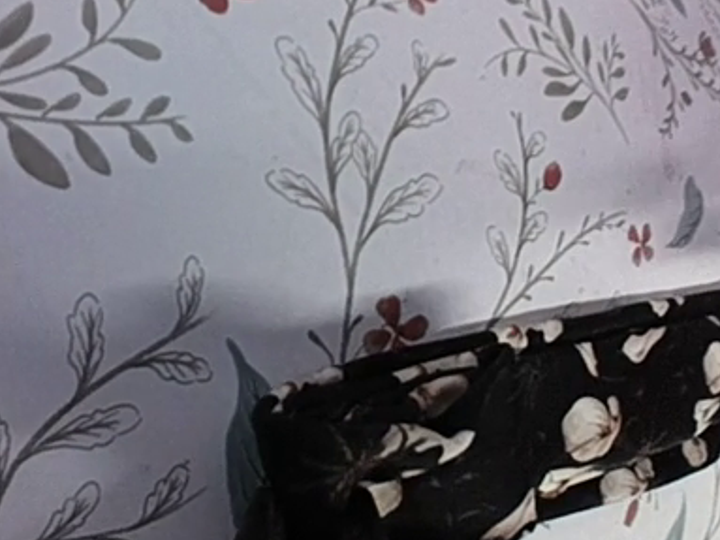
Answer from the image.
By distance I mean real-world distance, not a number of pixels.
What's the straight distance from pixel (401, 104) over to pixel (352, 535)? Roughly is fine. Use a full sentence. The real-world distance between pixel (401, 104) and pixel (352, 535) is approximately 87 mm.
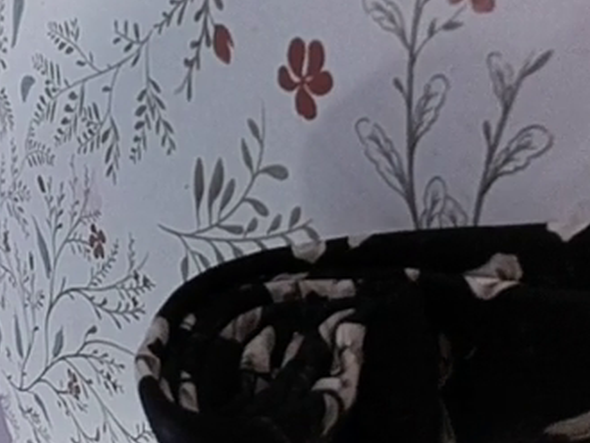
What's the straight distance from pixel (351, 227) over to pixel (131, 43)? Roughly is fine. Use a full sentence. The real-world distance between pixel (351, 227) and pixel (131, 43) is approximately 103 mm.
